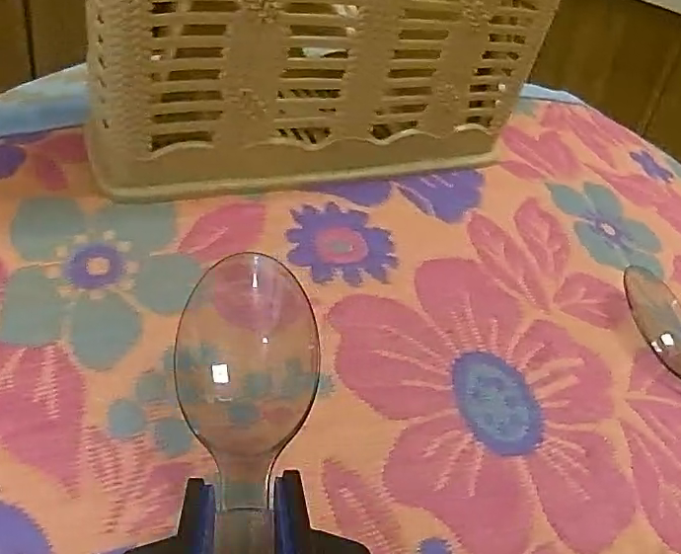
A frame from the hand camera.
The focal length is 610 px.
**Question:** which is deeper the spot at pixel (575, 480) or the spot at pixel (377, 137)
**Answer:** the spot at pixel (377, 137)

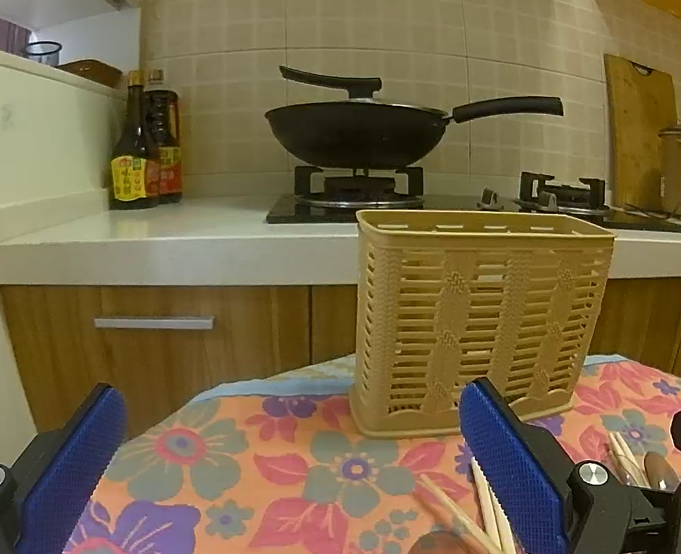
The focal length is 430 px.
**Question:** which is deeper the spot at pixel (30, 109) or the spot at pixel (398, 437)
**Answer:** the spot at pixel (30, 109)

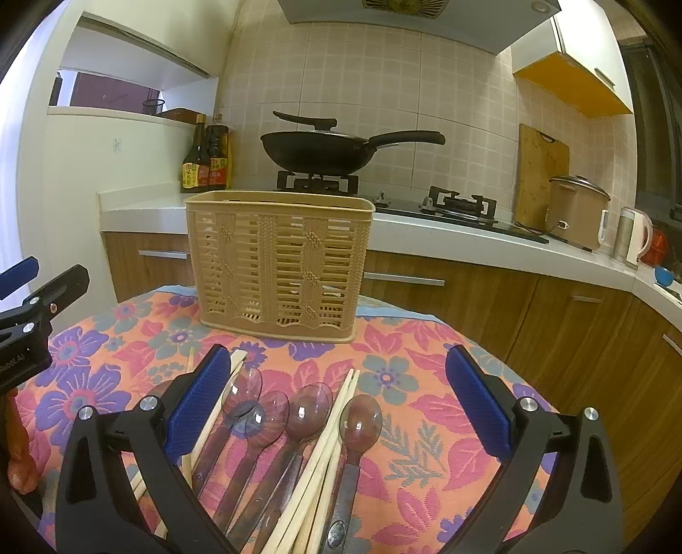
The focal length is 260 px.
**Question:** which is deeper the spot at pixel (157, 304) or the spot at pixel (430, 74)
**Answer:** the spot at pixel (430, 74)

